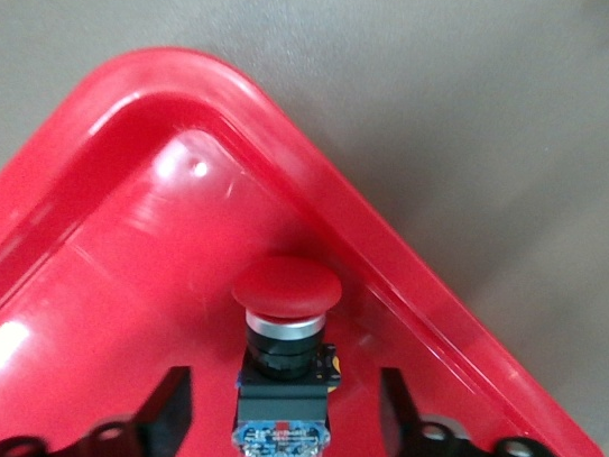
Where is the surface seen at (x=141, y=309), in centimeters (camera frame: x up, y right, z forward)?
(-3.2, -6.4, 17.2)

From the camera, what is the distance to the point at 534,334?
0.187 metres

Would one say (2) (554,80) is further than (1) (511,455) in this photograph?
Yes

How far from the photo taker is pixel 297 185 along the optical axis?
5.27 inches

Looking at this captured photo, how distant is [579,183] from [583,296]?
5.0 centimetres

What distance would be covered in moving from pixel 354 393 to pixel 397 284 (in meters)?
0.069

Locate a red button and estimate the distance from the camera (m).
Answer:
(284, 364), 0.151 m

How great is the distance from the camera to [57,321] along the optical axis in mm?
172

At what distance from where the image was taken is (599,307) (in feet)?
0.608

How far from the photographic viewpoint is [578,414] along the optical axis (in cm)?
20.0

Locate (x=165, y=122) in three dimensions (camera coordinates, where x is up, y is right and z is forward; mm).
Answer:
(35, -46, 145)

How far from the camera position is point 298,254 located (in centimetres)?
16.9

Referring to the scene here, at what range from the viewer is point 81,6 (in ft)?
0.474

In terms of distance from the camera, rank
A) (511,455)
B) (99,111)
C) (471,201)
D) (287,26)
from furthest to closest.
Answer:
(471,201)
(287,26)
(99,111)
(511,455)

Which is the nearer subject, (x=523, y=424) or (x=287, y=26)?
(x=287, y=26)

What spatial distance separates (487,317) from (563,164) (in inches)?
2.73

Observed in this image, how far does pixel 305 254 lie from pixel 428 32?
3.64 inches

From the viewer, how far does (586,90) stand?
0.160m
